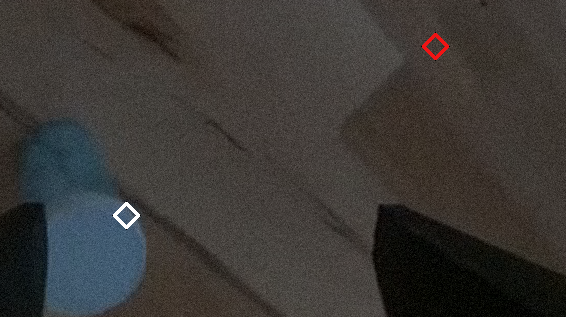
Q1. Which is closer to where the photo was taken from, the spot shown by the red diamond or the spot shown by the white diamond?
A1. the spot shown by the white diamond

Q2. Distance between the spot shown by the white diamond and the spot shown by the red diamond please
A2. 0.13 m

